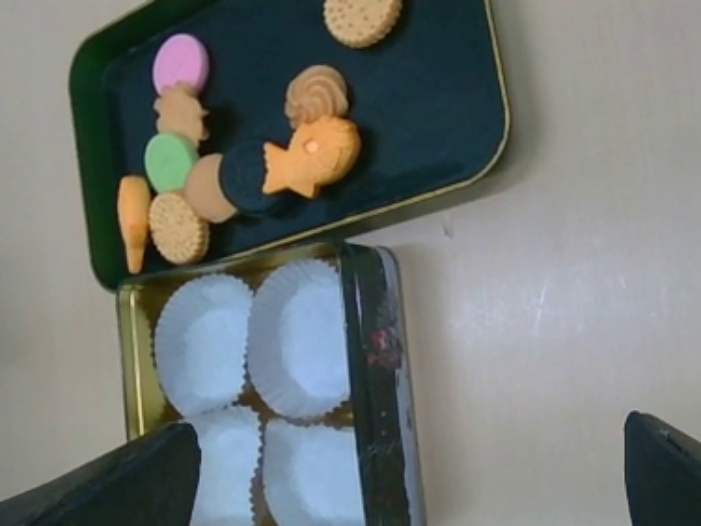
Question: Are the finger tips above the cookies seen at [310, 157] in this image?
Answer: no

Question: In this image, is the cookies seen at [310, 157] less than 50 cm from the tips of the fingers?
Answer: yes

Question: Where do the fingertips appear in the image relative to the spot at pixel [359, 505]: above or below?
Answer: above

